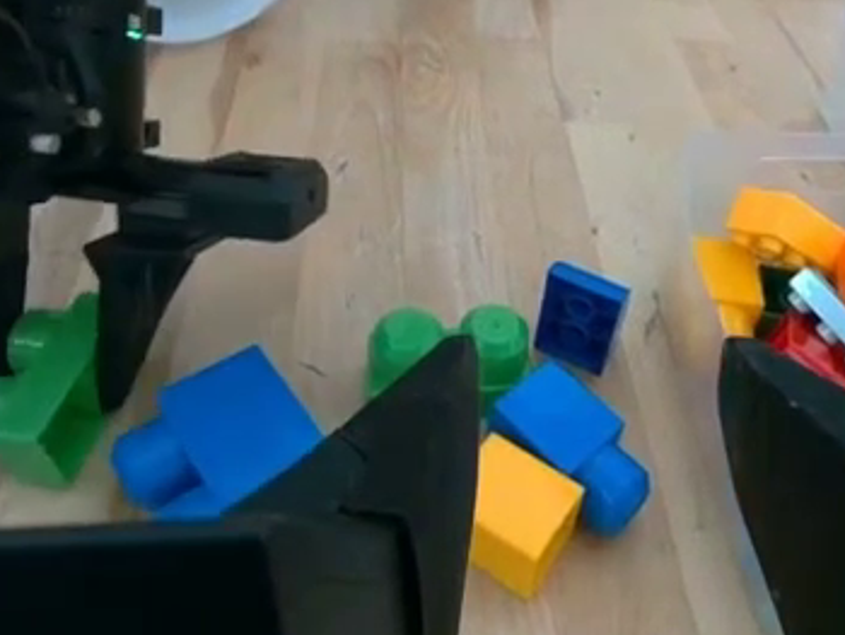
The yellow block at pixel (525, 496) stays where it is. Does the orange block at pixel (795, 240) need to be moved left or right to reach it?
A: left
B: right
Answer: A
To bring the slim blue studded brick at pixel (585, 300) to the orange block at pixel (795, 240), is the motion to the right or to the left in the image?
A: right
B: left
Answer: A
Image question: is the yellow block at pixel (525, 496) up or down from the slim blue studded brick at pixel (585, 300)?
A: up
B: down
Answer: B
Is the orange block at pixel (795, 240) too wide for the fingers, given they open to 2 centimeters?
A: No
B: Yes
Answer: B
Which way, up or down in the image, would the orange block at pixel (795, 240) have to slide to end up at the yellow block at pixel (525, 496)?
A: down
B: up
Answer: A
